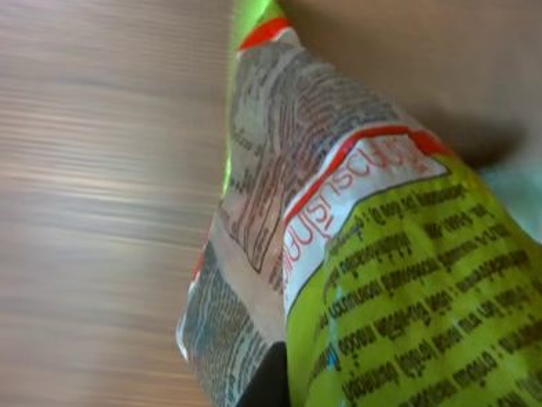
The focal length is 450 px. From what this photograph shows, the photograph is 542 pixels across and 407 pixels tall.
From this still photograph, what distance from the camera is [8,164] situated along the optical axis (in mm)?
198

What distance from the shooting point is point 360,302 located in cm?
6.1

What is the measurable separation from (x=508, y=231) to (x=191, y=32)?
127 millimetres

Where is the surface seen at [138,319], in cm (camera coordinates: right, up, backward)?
(-6.8, -6.0, -24.1)

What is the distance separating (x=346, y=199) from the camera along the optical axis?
0.243 feet

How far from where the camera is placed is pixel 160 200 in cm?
19.8

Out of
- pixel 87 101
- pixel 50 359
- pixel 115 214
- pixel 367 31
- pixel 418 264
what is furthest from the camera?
pixel 50 359

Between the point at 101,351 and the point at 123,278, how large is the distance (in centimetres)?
6.1

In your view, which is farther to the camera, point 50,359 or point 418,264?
point 50,359

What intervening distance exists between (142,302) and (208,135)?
10.4 centimetres

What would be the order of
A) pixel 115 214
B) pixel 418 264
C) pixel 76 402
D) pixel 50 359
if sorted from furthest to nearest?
1. pixel 76 402
2. pixel 50 359
3. pixel 115 214
4. pixel 418 264

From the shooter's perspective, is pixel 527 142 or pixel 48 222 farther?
pixel 48 222

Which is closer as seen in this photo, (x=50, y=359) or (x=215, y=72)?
(x=215, y=72)

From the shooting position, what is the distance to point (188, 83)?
0.549 ft

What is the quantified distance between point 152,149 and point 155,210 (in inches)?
1.17

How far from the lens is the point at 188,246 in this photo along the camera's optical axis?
21.0 centimetres

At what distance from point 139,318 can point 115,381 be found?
61 millimetres

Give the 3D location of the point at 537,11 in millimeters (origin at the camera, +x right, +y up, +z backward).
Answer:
(87, 63, -136)

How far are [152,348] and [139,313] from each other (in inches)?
1.04

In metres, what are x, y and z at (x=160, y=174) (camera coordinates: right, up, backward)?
(-0.045, 0.012, -0.190)

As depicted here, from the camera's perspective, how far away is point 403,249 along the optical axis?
0.214 ft

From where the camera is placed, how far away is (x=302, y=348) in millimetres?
67

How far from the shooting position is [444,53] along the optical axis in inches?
5.82
